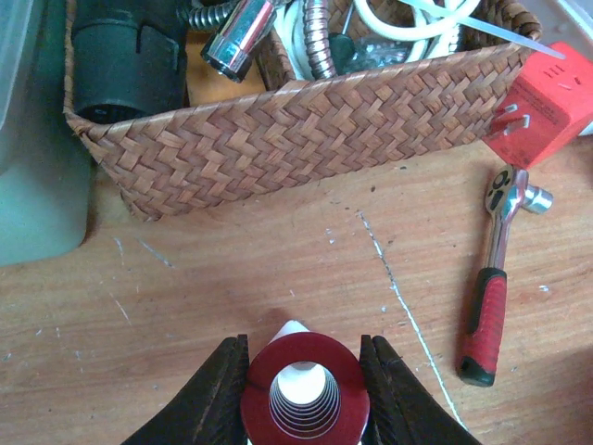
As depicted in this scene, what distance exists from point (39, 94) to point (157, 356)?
14.3 centimetres

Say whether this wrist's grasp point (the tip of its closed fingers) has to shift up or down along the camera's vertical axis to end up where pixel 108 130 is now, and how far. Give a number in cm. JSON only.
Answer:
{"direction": "up", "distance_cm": 7.8}

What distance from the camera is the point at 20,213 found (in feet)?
0.549

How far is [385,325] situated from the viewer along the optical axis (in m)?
0.213

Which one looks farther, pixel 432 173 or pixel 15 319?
pixel 432 173

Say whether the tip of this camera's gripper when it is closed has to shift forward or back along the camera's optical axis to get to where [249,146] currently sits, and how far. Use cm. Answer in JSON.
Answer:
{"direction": "forward", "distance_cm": 10.3}

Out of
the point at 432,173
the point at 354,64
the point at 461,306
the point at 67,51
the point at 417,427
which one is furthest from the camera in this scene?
the point at 432,173

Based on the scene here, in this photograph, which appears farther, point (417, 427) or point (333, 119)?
point (333, 119)

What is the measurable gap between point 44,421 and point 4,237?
9.5 centimetres

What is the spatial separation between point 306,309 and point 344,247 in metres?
0.048

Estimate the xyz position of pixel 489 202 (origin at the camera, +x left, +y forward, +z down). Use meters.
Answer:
(-0.130, 0.251, -0.017)

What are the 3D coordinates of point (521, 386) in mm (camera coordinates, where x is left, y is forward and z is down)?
(-123, 201, 89)

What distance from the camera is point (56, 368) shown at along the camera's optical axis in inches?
7.56

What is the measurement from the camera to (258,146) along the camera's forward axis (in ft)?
0.657

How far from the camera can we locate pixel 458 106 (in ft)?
0.736

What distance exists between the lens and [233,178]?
0.216 metres

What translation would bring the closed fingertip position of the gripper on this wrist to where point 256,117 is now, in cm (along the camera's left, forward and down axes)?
(2.4, 8.7, -8.9)

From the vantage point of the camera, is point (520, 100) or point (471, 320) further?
point (520, 100)

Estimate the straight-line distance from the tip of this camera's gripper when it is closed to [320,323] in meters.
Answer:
0.119

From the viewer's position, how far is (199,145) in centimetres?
18.7

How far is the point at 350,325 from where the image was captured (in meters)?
0.212

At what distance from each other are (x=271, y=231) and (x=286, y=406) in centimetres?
14.8

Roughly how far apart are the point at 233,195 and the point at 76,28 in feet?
0.374

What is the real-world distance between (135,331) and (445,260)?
0.637 feet

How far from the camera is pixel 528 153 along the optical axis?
25.8 centimetres

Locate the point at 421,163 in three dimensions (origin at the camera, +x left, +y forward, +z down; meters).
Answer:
(-0.089, 0.272, -0.048)

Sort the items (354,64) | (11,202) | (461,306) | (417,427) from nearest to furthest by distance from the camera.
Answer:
(417,427) < (11,202) < (461,306) < (354,64)
